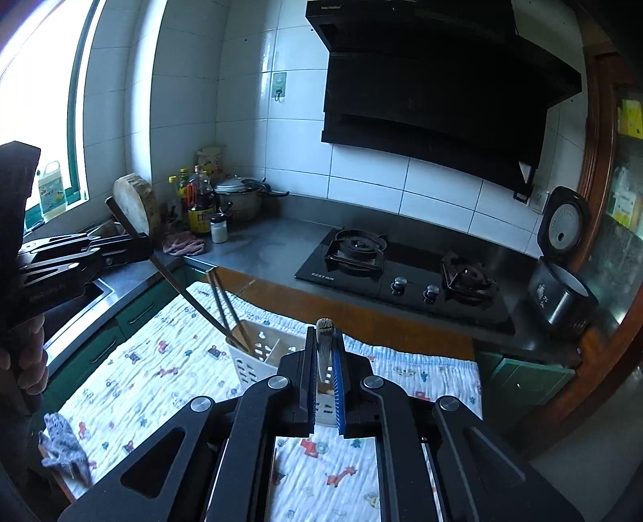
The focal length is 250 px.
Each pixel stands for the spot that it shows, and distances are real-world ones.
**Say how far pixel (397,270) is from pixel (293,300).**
15.9 in

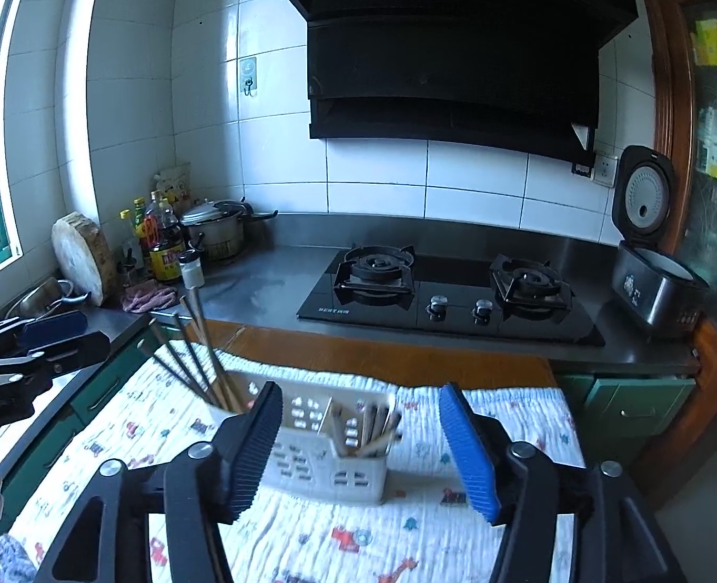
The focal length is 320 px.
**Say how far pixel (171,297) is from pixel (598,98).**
53.9 in

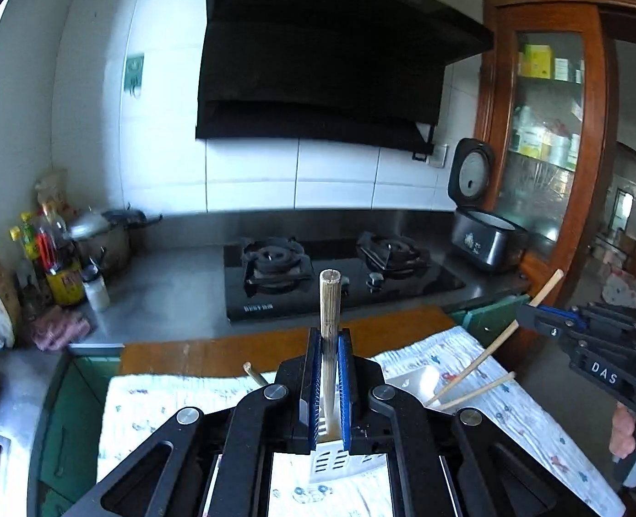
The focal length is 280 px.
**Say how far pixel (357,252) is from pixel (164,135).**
31.9 in

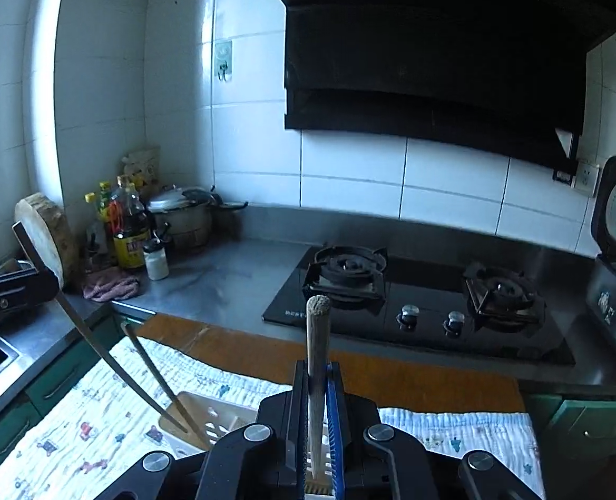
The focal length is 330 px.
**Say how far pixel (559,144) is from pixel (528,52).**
11.2 in

